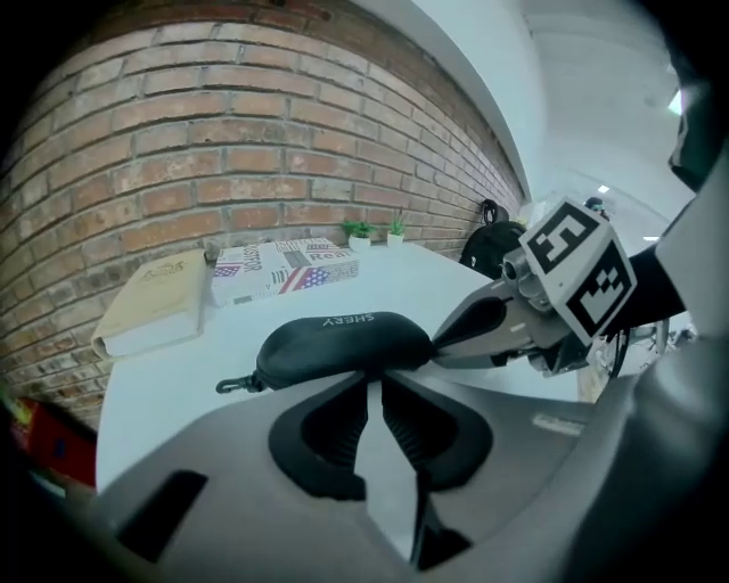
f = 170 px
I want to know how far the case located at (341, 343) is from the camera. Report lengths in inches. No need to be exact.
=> 5 inches
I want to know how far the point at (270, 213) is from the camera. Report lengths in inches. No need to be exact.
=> 13 inches
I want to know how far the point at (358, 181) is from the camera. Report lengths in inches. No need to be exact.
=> 17 inches
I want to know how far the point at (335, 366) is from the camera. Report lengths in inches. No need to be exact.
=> 5 inches
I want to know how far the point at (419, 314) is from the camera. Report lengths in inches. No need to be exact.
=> 11 inches
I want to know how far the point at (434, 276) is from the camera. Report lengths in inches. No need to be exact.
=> 16 inches
